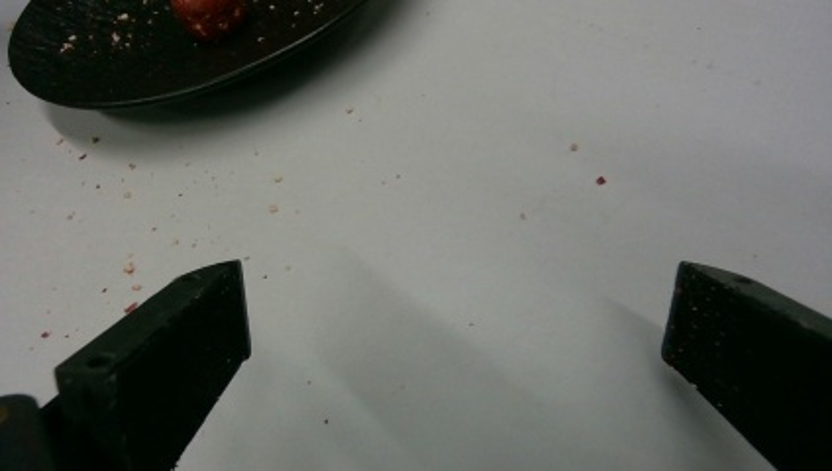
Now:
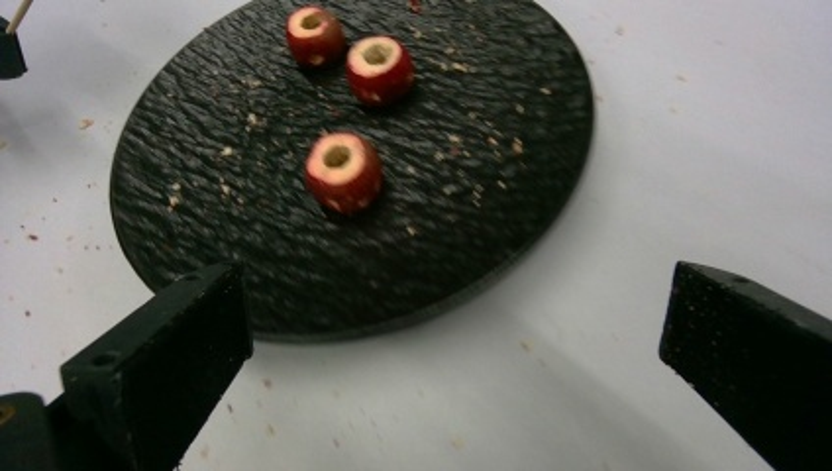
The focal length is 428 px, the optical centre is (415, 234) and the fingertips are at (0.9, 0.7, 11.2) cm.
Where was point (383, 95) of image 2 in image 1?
out of view
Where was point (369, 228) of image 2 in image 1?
[230, 47]
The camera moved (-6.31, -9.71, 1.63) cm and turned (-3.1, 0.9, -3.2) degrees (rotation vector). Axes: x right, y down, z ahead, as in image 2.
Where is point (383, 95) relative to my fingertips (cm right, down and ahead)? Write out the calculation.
Same point in image 1: out of view, so can't triangulate
Estimated depth ≈ 19.1 cm
Right of the camera = (x - centre x) * depth / focal length = (383 - 415) * 19.1 / 428 = -1.4 cm
Down from the camera = (y - centre y) * depth / focal length = (95 - 234) * 19.1 / 428 = -6.2 cm
Offset = (right, down, depth) - fingertips = (-1.4, -6.2, 19.1) - (0.9, 0.7, 11.2) = (-2.3, -6.9, 7.9) cm
Between the fingers? no
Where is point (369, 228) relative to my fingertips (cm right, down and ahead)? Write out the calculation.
Same point in image 1: (230, 47)
Lens distortion: small
Corrected for the turn = (230, 47) rotated by (3.1, -0.9, 3.2) degrees = (229, 7)
Shift in y = 7 - 228 = -221 px
Pixels from centre = 7 - 234 = -227 px
Depth = (focal length * move down - pixels from centre * move ahead) / shift = (428 * (-9.71) - (-227) * 1.63) / (-221) = (-4155.88 - (-370.01)) / (-221) = -3785.87 / (-221) = 17.1 cm
Right of the camera = (x - centre x) * depth / focal length = (369 - 415) * 17.1 / 428 = -1.8 cm
Down from the camera = (y - centre y) * depth / focal length = (228 - 234) * 17.1 / 428 = -0.2 cm
Offset = (right, down, depth) - fingertips = (-1.8, -0.2, 17.1) - (0.9, 0.7, 11.2) = (-2.7, -0.9, 5.9) cm
Between the fingers? no
